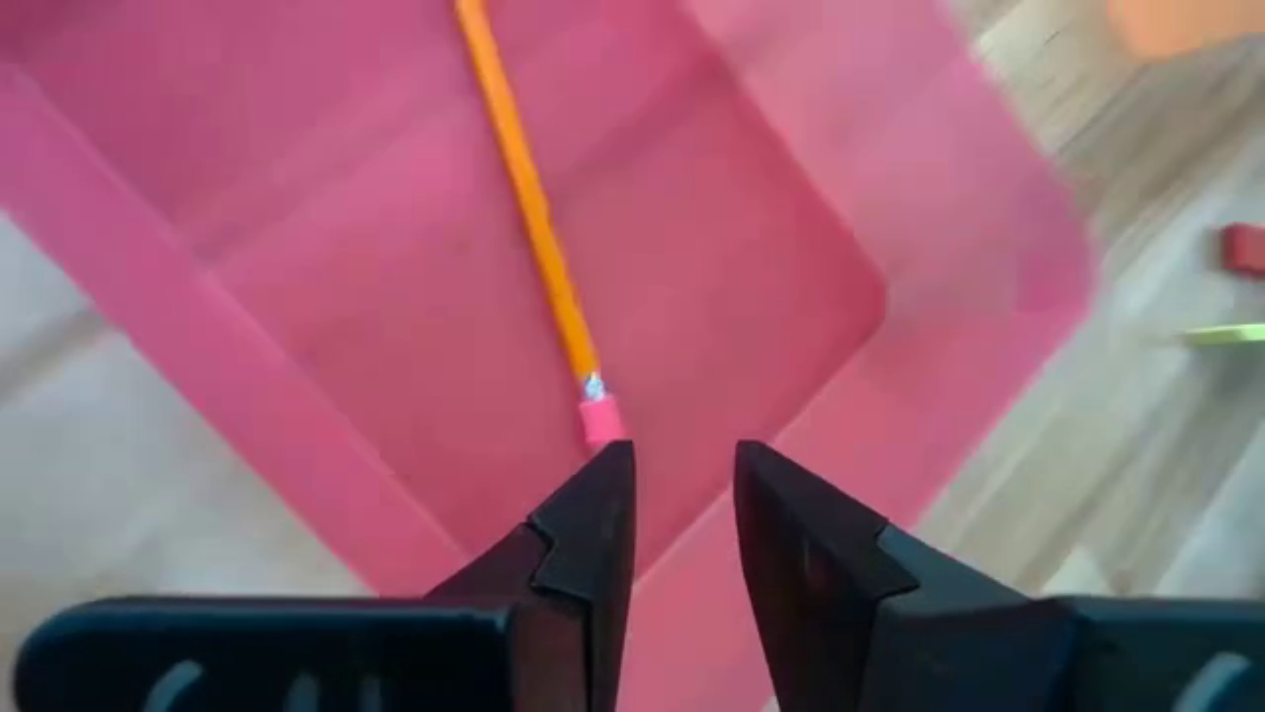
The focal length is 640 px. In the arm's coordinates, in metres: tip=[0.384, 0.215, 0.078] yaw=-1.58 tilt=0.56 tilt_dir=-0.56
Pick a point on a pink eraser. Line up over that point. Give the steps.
Pink eraser: at (599, 412)
Where the gripper would land: (580, 460)
Gap right in the picture ≈ 0.004 m
Gap up in the picture ≈ 0.014 m
Picture right, in the arm's axes = (cos(yaw), sin(yaw)) = (cos(-1.58), sin(-1.58)) = (-0.009, -1.000)
Picture up, in the arm's axes = (-sin(yaw), cos(yaw)) = (1.000, -0.009)
Move = gap right · picture right + gap up · picture up = 0.004 · (-0.009, -1.000) + 0.014 · (1.000, -0.009) = (0.014, -0.004) m
Target = tip + move = (0.384, 0.215) + (0.014, -0.004) = (0.398, 0.211) m
Length of the move = √(0.014² + (-0.004)²) = 0.015 m
Already lined up (within 0.02 m)? 0.015 < 0.02, so yes
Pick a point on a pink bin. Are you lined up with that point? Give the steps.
Pink bin: at (819, 226)
Where the gripper would land: (580, 460)
Gap right in the picture ≈ 0.084 m
Gap up in the picture ≈ 0.080 m
Picture right, in the arm's axes = (cos(yaw), sin(yaw)) = (cos(-1.58), sin(-1.58)) = (-0.009, -1.000)
Picture up, in the arm's axes = (-sin(yaw), cos(yaw)) = (1.000, -0.009)
Move = gap right · picture right + gap up · picture up = 0.084 · (-0.009, -1.000) + 0.080 · (1.000, -0.009) = (0.079, -0.085) m
Target = tip + move = (0.384, 0.215) + (0.079, -0.085) = (0.463, 0.130) m
Length of the move = √(0.079² + (-0.085)²) = 0.116 m
Lined up (within 0.02 m)? 0.116 ≥ 0.02, so no
